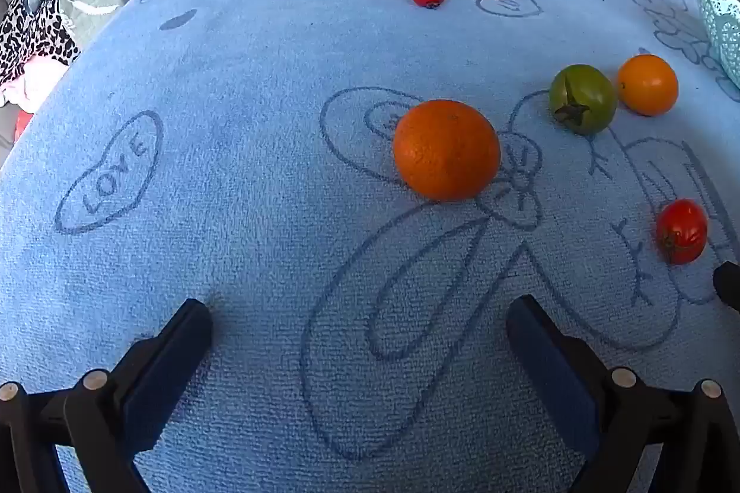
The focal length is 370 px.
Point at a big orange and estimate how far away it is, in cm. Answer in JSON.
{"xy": [446, 149], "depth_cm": 11.9}
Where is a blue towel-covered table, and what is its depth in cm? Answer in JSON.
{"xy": [243, 174], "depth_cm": 14.9}
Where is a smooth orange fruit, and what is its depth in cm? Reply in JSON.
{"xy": [647, 84], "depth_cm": 14.7}
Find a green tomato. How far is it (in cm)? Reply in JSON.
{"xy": [581, 98], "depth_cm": 14.1}
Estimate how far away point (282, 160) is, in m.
0.15
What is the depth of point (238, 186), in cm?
14.6
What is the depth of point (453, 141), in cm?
11.9
